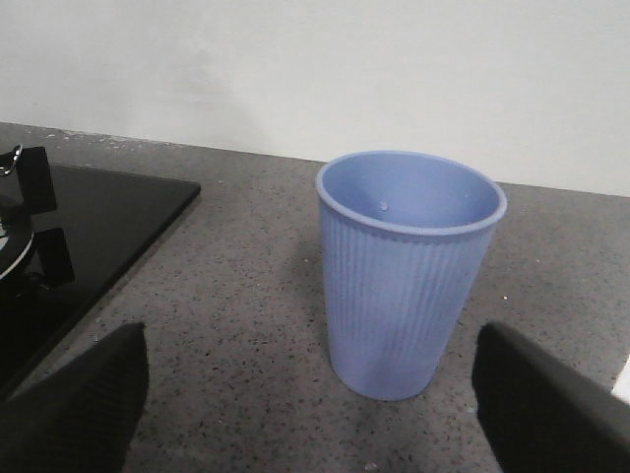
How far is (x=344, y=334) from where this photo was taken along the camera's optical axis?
0.763 ft

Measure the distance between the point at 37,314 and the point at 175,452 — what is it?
0.122 m

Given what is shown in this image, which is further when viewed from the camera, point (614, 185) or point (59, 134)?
point (59, 134)

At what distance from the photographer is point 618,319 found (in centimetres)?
31.1

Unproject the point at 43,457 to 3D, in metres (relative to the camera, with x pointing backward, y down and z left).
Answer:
(-0.070, 0.034, 0.039)

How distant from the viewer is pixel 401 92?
0.457 m

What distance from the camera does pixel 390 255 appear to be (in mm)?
186

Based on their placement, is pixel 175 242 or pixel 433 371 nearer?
pixel 433 371

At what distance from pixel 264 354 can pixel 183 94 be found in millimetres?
325

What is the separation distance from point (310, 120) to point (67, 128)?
0.896 ft

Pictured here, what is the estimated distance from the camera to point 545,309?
31.5cm

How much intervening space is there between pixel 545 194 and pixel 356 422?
33.1 centimetres

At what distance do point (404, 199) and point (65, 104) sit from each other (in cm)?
42.9

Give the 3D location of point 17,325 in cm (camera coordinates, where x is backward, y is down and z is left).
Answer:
(-26.6, 5.5, 16.0)

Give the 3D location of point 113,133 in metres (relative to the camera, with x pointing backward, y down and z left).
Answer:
(-0.533, -0.100, 0.217)

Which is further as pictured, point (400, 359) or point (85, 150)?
point (85, 150)

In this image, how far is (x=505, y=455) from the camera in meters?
0.100

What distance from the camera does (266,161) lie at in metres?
0.498

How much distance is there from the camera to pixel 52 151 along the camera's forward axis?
0.486 meters

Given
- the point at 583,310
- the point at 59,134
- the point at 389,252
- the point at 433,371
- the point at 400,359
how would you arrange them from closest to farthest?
the point at 389,252
the point at 400,359
the point at 433,371
the point at 583,310
the point at 59,134

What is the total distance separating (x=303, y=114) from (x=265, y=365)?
0.959ft

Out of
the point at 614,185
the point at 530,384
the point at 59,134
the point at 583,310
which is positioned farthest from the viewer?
the point at 59,134

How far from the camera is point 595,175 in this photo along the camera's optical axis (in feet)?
1.527
